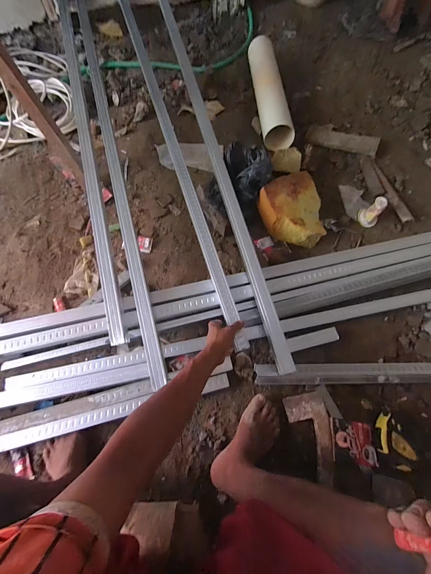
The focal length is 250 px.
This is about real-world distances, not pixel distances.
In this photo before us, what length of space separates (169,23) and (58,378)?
136.9 cm

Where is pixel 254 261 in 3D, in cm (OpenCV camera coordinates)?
(10.7, -6.9, 67.8)

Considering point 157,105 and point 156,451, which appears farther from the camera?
point 157,105

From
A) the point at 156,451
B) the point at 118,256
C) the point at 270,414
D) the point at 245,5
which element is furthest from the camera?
the point at 245,5

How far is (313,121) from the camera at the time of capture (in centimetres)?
105.8

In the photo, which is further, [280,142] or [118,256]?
[280,142]

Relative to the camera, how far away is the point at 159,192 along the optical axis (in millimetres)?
949

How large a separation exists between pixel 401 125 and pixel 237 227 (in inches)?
36.23

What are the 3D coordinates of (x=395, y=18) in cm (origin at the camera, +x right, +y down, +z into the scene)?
(82.6, -123.5, 114.0)

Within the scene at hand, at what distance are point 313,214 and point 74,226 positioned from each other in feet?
2.699

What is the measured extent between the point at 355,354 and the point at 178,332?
50.0 cm

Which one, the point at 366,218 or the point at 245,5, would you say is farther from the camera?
the point at 245,5

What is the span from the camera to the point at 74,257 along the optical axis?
33.10 inches

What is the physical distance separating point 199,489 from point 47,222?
3.139 feet

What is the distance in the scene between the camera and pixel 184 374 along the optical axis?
426 mm

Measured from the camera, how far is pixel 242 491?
1.489ft

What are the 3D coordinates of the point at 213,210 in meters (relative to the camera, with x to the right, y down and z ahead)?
(-0.005, -0.256, 0.832)

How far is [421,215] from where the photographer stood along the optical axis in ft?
2.942

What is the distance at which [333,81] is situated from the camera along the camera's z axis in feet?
3.686

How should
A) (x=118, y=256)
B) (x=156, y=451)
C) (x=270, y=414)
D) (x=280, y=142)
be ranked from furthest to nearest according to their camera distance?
(x=280, y=142) > (x=118, y=256) > (x=270, y=414) > (x=156, y=451)

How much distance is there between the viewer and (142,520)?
1.533ft

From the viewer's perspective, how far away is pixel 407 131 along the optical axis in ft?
3.331

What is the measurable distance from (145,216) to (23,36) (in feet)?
3.797
